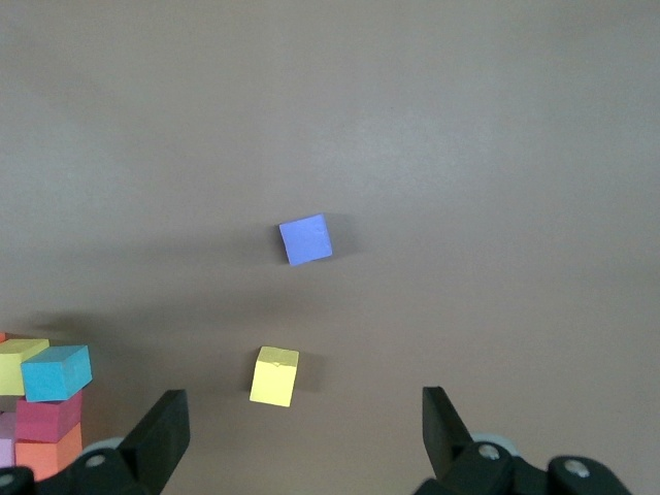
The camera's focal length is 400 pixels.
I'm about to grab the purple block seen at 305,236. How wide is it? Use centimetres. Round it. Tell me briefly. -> About 6 centimetres across.
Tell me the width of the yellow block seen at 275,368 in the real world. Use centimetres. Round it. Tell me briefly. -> About 6 centimetres.
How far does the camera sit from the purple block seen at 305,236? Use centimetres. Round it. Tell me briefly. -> Maybe 54 centimetres.
